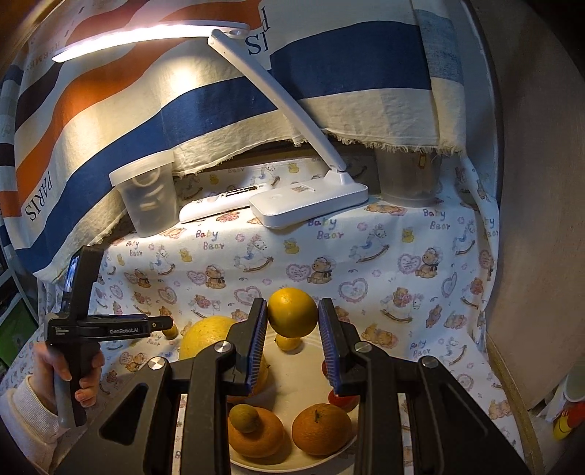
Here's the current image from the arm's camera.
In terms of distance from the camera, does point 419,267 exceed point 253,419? yes
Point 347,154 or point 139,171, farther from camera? Point 347,154, it's more distant.
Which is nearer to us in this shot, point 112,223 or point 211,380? That's point 211,380.
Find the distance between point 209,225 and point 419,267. It's about 25 cm.
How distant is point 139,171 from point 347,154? ~29 cm
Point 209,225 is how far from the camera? Depth: 25 cm.
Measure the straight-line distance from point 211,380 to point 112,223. Best guess: 33 cm.
